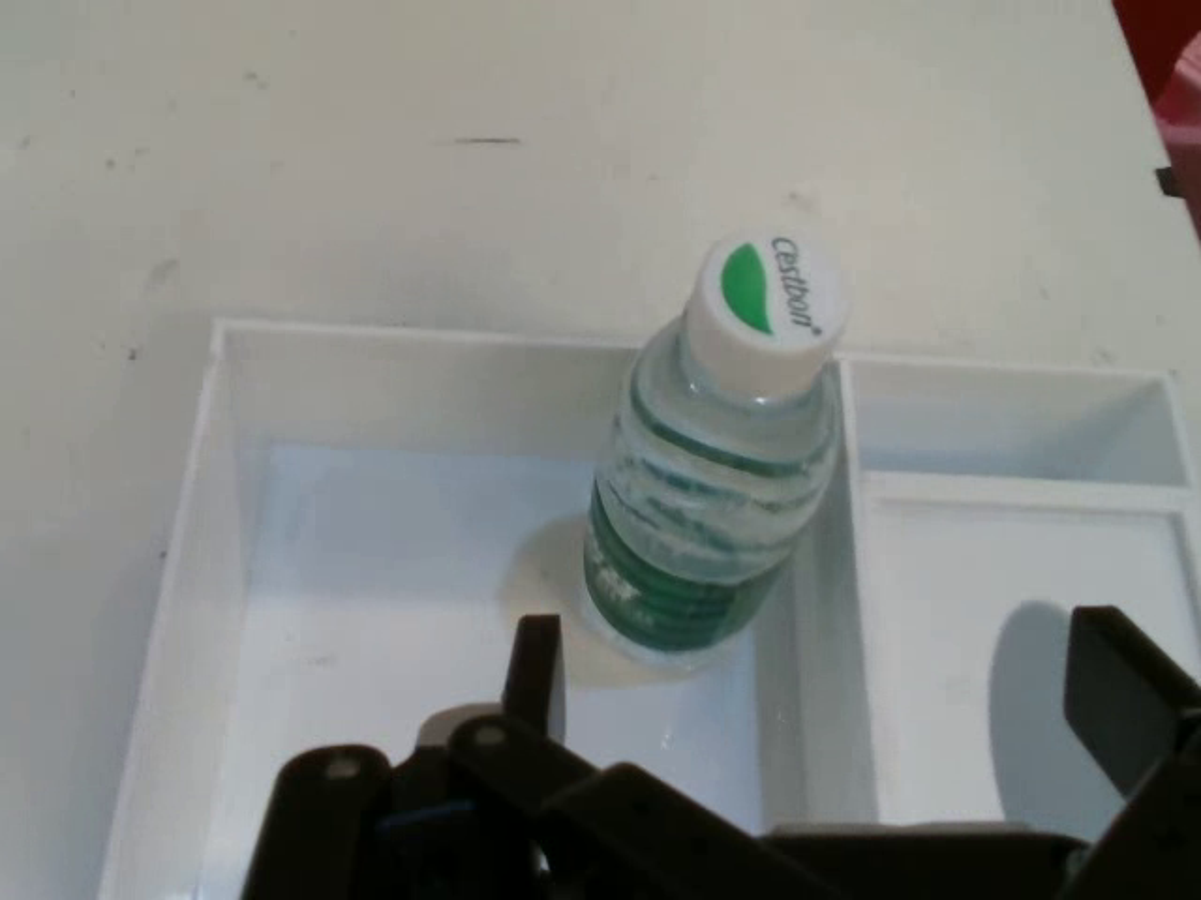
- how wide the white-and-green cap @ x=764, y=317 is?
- 3.3cm
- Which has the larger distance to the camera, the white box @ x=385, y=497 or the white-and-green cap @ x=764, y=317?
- The white box
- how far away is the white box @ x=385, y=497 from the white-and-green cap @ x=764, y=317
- 19.4cm
